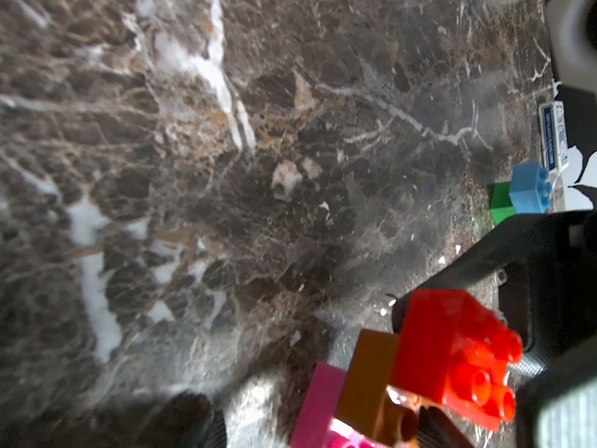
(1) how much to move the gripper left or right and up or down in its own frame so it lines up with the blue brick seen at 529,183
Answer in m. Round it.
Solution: Go 0.18 m right and 0.02 m up.
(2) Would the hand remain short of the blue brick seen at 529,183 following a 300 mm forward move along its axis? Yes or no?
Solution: No
